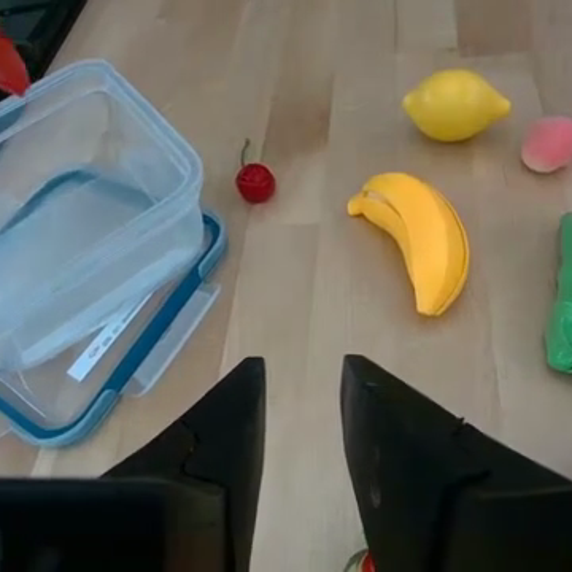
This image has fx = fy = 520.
Projected onto the approach axis, the distance from the fingertips to the tupperware at 50,239 comes to 0.251 m.
Pointing the fingers straight at the cherry at 255,183 calls for a shift of 0.014 m to the left and 0.007 m up.
The gripper's remaining advance to be level with the cherry at 255,183 is 0.241 m.
To line the gripper up with the tupperware at 50,239, it needs to move 0.156 m to the left.
